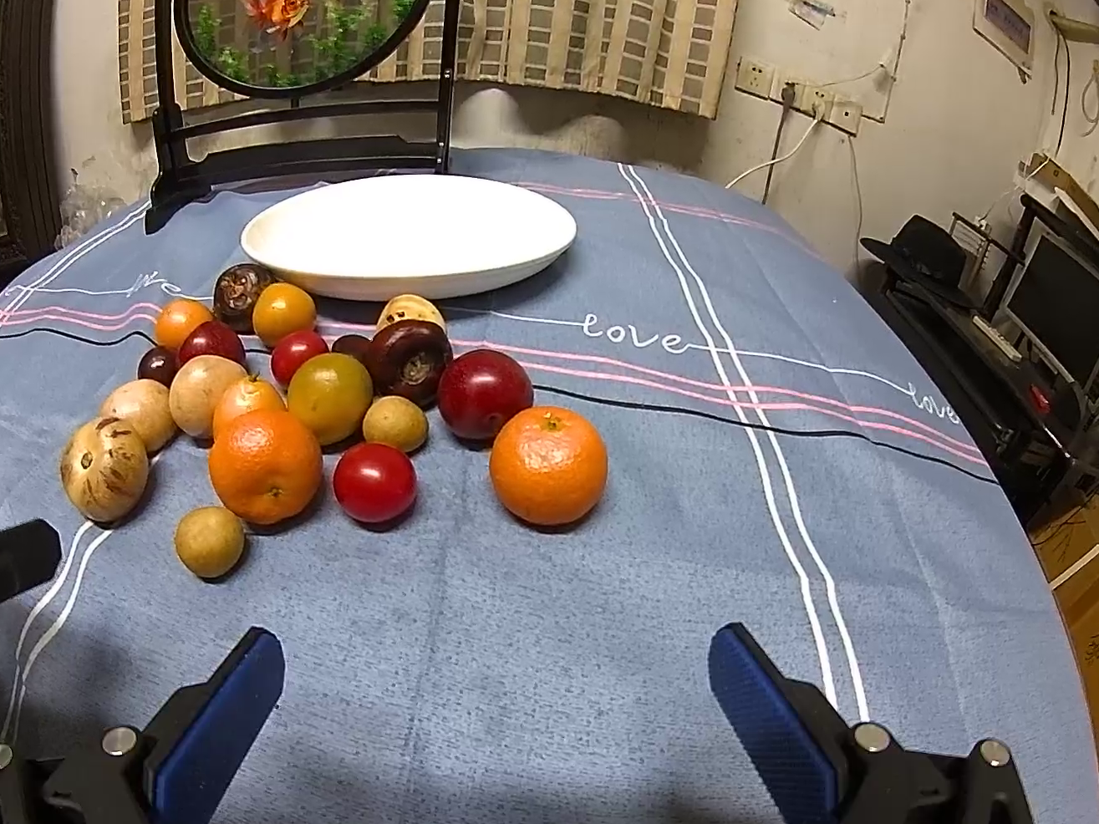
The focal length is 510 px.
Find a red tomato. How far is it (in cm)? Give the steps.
Position in the image: (371, 479)
Endpoints: (333, 483), (415, 483)
Size in the image = 415 − 333 = 82 px
Real size ≈ 3.1 cm
Distance from the camera = focal length × real size / size in the image = 510 × 3.1 / 82 = 19.3 cm
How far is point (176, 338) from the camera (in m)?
0.245
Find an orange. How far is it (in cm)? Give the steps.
Position in the image: (547, 460)
Endpoints: (548, 406), (548, 525)
Size in the image = 525 − 406 = 119 px
Real size ≈ 4.5 cm
Distance from the camera = focal length × real size / size in the image = 510 × 4.5 / 119 = 19.3 cm
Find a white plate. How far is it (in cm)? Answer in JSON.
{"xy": [376, 237], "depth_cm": 37.9}
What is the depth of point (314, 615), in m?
0.163
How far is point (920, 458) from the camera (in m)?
0.235
